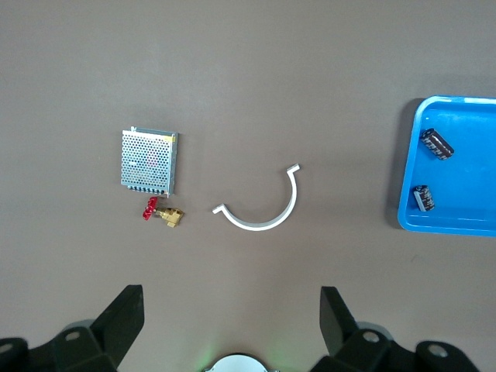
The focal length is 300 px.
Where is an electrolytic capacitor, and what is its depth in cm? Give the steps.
Pixel: (436, 143)
Opposite edges: (424, 131), (449, 156)
Apparent size = sqrt((449 - 424)^2 + (156 - 131)^2) = 35 px
Physical size ≈ 6.6 cm
Depth = focal length * physical size / apparent size = 300 * 6.6 / 35 = 56.6 cm
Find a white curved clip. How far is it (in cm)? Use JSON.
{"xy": [271, 224], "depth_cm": 62.1}
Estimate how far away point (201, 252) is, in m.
0.67
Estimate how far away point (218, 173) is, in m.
0.62
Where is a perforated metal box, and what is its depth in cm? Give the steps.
Pixel: (149, 149)
Opposite edges: (145, 191), (150, 129)
Apparent size = sqrt((150 - 145)^2 + (191 - 129)^2) = 62 px
Physical size ≈ 12.4 cm
Depth = focal length * physical size / apparent size = 300 * 12.4 / 62 = 60.0 cm
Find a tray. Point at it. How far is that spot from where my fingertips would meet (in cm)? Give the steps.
Where the fingertips would meet: pixel (231, 302), depth ≈ 16.4 cm
Tray: pixel (460, 181), depth ≈ 60.2 cm
Forward = object depth - fingertip depth = 60.2 - 16.4 = 43.8 cm
Right of the fingertips ≈ 43.5 cm
Down from the fingertips ≈ -7.8 cm
Straight-line distance = sqrt(forward^2 + right^2 + down^2) = sqrt(43.8^2 + 43.5^2 + (-7.8)^2) = 62.2 cm
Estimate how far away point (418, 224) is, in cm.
60.0
